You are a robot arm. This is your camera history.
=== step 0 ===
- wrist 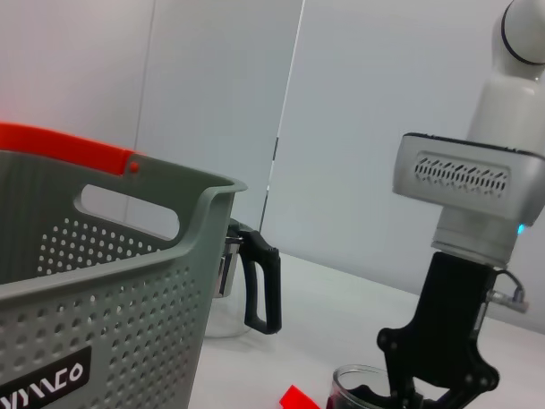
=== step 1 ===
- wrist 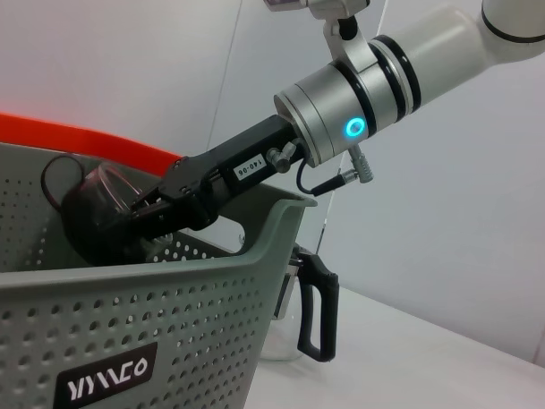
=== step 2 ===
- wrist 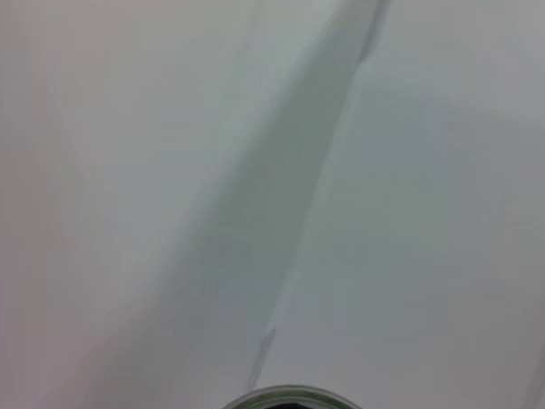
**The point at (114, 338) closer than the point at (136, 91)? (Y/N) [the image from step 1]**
Y

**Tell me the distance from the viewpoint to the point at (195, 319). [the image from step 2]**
62.9 cm

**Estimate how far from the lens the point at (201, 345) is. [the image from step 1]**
31.4 cm

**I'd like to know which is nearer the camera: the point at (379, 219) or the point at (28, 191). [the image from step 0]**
The point at (28, 191)

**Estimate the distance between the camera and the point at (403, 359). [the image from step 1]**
70.0 cm

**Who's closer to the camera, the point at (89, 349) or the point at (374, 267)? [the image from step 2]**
The point at (89, 349)

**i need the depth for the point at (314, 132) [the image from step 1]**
38.3 cm

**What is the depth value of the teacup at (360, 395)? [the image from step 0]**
44.1 cm

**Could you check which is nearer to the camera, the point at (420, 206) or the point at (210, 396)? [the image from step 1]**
The point at (210, 396)

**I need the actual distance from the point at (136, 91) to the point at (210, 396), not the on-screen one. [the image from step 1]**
32.8 cm

